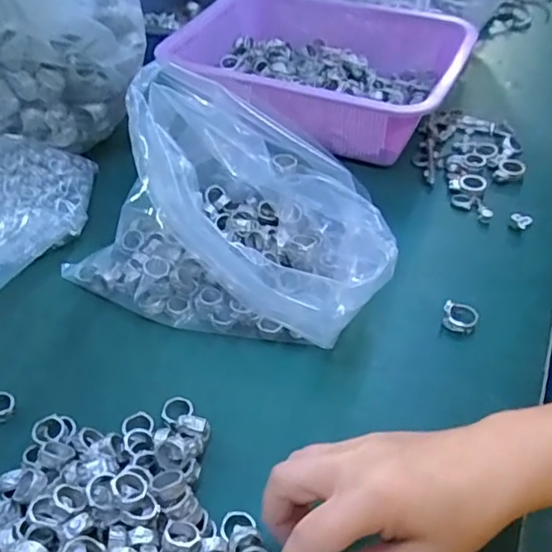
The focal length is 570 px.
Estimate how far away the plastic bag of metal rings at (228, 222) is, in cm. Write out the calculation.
Opposite edges: (132, 152), (397, 258)
Real size ≈ 22.1 cm
Size in pixels = √((397 − 132)² + (258 − 152)²) = 285 px
Depth = focal length × real size / size in pixels = 570 × 22.1 / 285 = 44.2 cm
